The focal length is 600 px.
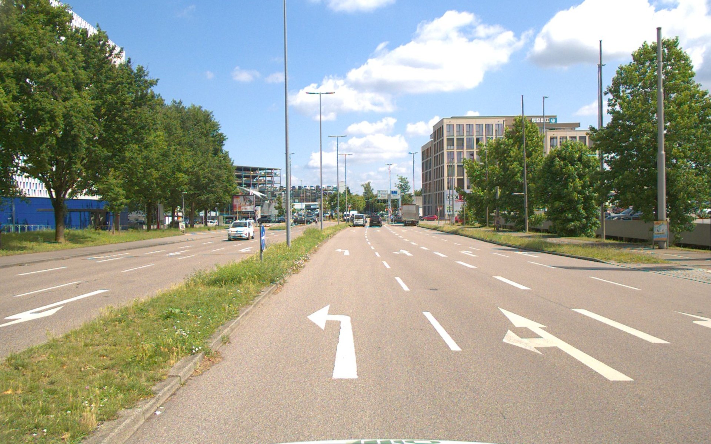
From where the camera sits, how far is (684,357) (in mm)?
7061

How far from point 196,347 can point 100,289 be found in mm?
8488

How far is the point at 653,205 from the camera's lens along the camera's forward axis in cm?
3273

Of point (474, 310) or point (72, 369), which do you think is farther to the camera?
point (474, 310)

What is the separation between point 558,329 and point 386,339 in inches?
105

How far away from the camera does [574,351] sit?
7303 millimetres

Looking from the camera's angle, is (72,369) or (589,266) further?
(589,266)

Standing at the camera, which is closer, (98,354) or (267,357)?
(98,354)

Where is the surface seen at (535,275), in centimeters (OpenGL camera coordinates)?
(514, -159, -1762)

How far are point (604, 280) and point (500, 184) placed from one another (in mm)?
41798

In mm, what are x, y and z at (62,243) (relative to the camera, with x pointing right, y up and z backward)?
(-20608, -1628, -41196)

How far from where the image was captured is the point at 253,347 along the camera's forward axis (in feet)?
23.7

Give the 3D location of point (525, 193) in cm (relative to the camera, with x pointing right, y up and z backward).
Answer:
(1423, 205, -5183)

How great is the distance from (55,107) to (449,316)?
27224mm

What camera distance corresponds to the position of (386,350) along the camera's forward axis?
7169 mm

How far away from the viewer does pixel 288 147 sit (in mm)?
26002

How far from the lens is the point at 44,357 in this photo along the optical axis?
6.15m

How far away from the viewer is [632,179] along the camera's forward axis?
2963 centimetres

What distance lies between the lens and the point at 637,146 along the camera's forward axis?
1179 inches

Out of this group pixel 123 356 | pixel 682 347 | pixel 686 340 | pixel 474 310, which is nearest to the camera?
pixel 123 356

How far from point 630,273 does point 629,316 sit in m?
9.17

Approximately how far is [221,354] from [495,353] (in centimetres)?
325

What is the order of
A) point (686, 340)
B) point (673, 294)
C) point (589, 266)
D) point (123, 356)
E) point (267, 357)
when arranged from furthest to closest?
point (589, 266) > point (673, 294) > point (686, 340) > point (267, 357) > point (123, 356)
